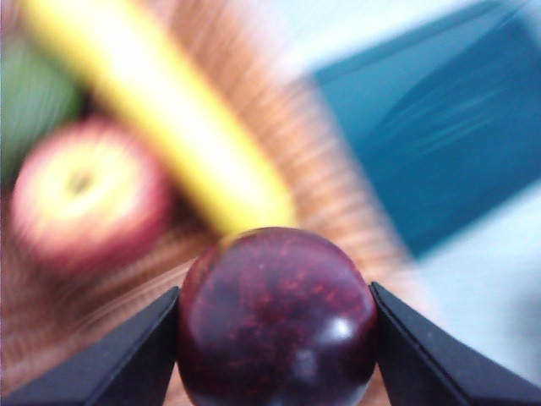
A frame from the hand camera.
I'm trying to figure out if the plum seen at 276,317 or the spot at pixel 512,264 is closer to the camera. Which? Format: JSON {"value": "plum seen at 276,317"}
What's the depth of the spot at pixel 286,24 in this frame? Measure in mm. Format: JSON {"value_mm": 298}
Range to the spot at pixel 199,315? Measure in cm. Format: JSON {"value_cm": 10}
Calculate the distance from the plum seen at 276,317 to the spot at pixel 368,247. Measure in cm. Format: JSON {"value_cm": 11}
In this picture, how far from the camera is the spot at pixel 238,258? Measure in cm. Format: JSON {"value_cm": 11}
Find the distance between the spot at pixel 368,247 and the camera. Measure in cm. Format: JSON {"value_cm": 20}
